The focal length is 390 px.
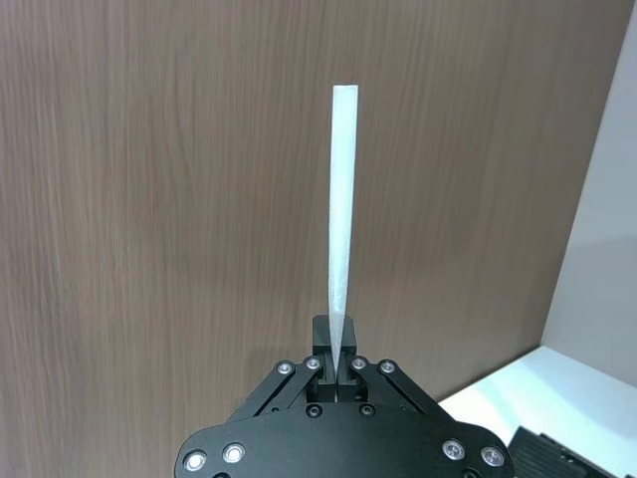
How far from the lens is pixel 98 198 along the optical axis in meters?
0.215

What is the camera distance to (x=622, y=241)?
2.000 ft

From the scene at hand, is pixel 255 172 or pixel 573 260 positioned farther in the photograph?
pixel 573 260

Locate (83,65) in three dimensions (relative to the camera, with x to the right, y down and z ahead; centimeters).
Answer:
(-11.9, -9.0, 19.6)

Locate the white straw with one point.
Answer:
(341, 228)

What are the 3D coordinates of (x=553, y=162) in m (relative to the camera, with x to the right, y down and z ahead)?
(0.333, -0.115, 0.552)

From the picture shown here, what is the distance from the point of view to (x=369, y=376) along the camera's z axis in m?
0.137

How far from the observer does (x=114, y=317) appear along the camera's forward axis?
0.237 m

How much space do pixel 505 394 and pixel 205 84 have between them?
1.907 ft

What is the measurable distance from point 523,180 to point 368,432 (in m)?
0.497

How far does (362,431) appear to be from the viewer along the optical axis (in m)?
0.102

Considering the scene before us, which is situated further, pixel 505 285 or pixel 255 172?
pixel 505 285

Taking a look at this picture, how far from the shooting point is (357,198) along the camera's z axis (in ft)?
1.093

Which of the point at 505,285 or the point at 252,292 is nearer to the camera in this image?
the point at 252,292

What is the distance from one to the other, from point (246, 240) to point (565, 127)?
1.656 ft

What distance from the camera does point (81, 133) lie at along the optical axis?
20.3cm

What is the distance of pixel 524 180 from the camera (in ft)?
1.674

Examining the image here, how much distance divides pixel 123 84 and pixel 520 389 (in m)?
0.642
